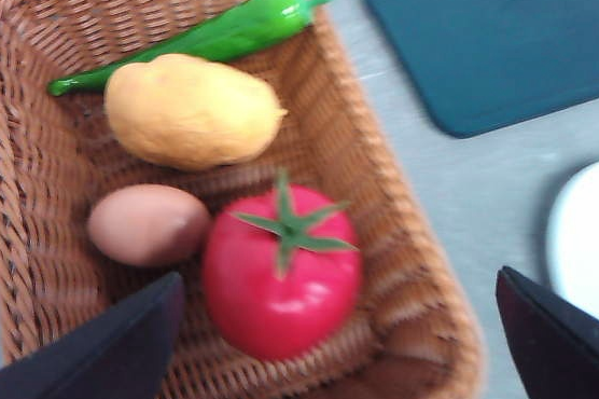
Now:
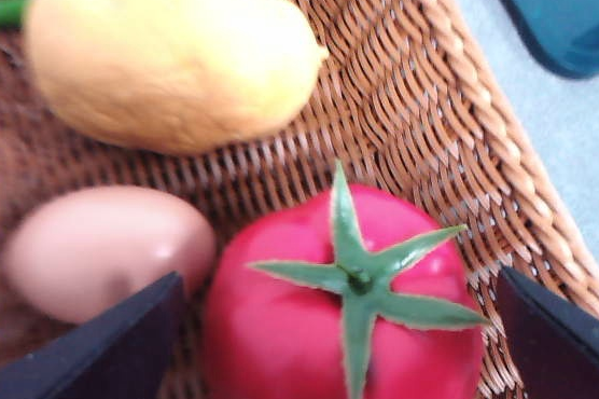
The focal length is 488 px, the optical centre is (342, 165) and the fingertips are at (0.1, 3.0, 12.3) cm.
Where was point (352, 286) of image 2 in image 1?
[287, 232]
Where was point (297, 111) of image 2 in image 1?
[266, 146]
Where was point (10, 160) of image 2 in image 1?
[83, 172]
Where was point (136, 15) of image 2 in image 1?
[172, 86]
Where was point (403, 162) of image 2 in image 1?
[334, 182]
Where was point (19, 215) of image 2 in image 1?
[89, 205]
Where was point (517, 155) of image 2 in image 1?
[394, 173]
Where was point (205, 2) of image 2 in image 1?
[211, 81]
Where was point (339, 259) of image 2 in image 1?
[281, 219]
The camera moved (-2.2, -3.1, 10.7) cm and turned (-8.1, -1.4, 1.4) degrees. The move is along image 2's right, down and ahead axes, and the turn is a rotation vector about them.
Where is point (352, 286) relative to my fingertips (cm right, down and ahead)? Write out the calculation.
In image 1: (287, 232)
Lens distortion: small
Corrected for the turn = (287, 232) rotated by (8.1, 1.4, -1.4) degrees = (300, 164)
Shift in y = 164 - 286 = -122 px
Pixels from centre = 164 - 165 = -1 px
Depth = (focal length * move down - pixels from centre * move ahead) / shift = (488 * (-3.1) - (-1) * 10.7) / (-122) = (-1512.8 - (-10.7)) / (-122) = -1502.1 / (-122) = 12.3 cm
Right of the camera = (x - centre x) * depth / focal length = (352 - 342) * 12.3 / 488 = 0.3 cm
Down from the camera = (y - centre y) * depth / focal length = (286 - 165) * 12.3 / 488 = 3.0 cm
From the fingertips = (right, down, depth) - fingertips = (0.3, 3.0, 12.3) - (0.1, 3.0, 12.3) = (0.2, 0.0, 0.0) cm
Is that point where the fingertips would close? yes
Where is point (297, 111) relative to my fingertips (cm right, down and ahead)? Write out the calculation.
In image 1: (266, 146)
Lens distortion: small
Corrected for the turn = (266, 146) rotated by (8.1, 1.4, -1.4) degrees = (276, 78)
Shift in y = 78 - 111 = -33 px
Pixels from centre = 78 - 165 = -87 px
Depth = (focal length * move down - pixels from centre * move ahead) / shift = (488 * (-3.1) - (-87) * 10.7) / (-33) = (-1512.8 - (-930.9)) / (-33) = -581.9 / (-33) = 17.6 cm
Right of the camera = (x - centre x) * depth / focal length = (297 - 342) * 17.6 / 488 = -1.6 cm
Down from the camera = (y - centre y) * depth / focal length = (111 - 165) * 17.6 / 488 = -1.9 cm
From the fingertips = (right, down, depth) - fingertips = (-1.6, -1.9, 17.6) - (0.1, 3.0, 12.3) = (-1.7, -4.9, 5.3) cm
Is that point where the fingertips would close? no
